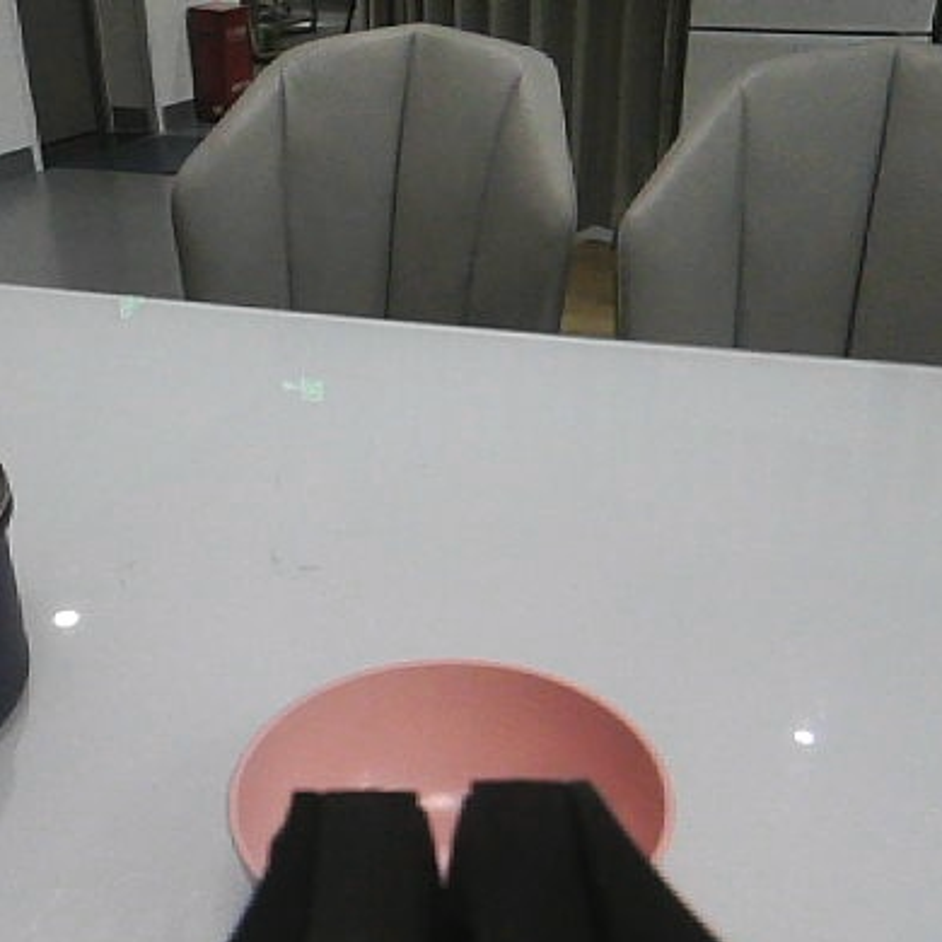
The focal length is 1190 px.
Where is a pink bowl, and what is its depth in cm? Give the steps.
Position in the image: (426, 725)
Edge pixels: (235, 774), (655, 754)
Span in pixels = √((655 − 235)² + (774 − 754)²) = 420 px
Actual span ≈ 13.8 cm
Depth = focal length × actual span / span in pixels = 1190 × 13.8 / 420 = 39.1 cm
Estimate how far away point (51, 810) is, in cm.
44.3
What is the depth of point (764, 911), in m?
0.40
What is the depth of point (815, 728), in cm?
48.4
